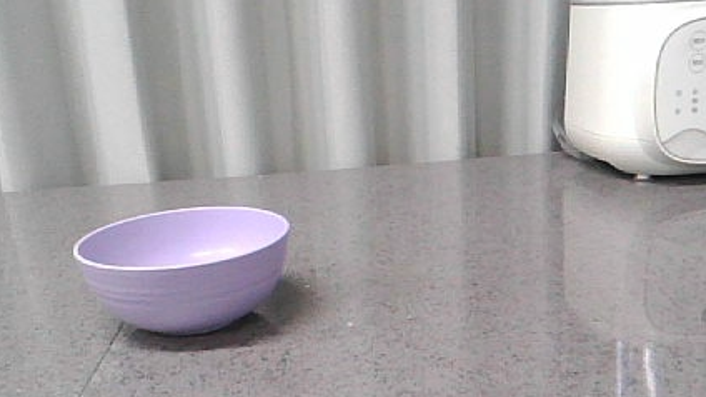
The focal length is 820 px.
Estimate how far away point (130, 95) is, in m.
0.941
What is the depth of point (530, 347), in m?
0.476
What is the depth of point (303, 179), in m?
0.936
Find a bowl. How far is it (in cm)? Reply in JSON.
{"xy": [180, 271], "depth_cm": 47.0}
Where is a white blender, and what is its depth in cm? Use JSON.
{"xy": [690, 35], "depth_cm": 74.0}
